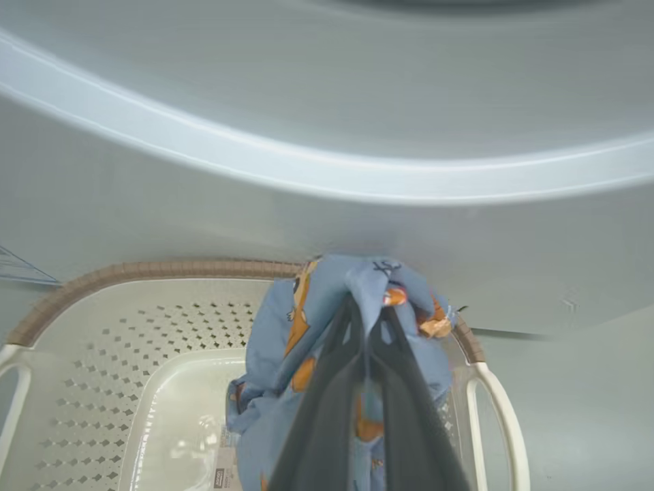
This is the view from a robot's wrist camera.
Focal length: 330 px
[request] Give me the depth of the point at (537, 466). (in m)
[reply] 0.347
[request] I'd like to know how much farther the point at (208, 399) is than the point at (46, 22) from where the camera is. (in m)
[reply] 0.176
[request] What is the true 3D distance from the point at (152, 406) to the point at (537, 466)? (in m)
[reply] 0.419
